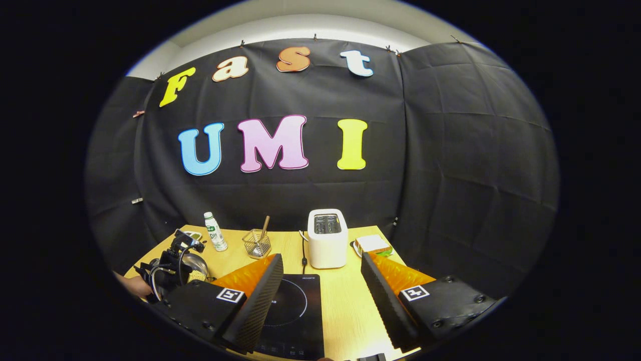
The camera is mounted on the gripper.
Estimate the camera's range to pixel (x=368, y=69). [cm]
77.7 cm
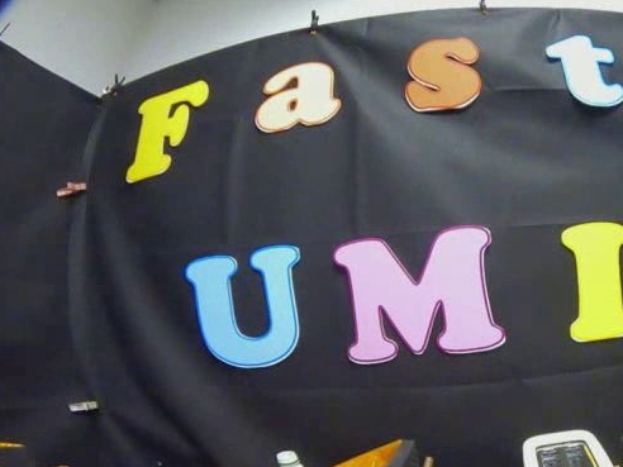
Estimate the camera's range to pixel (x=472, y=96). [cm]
96.4 cm
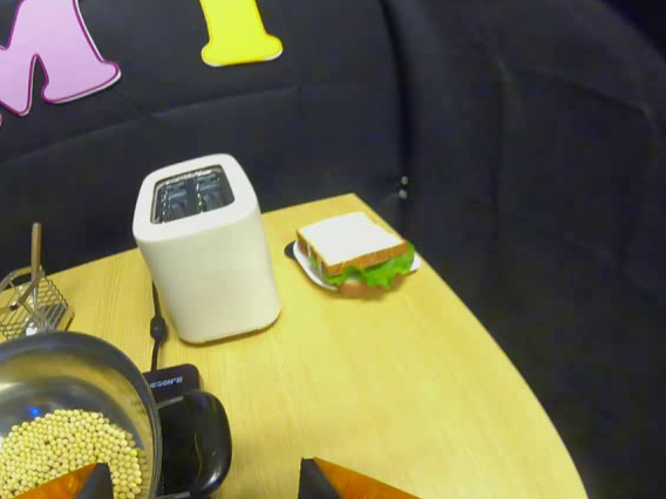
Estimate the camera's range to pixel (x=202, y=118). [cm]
68.8 cm
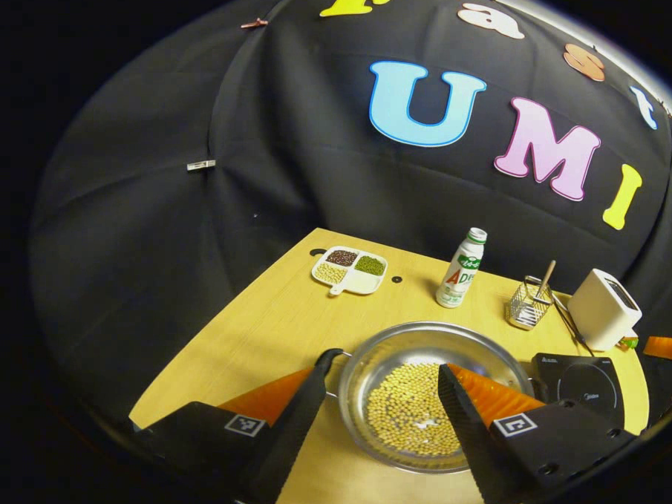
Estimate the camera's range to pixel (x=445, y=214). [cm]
66.0 cm
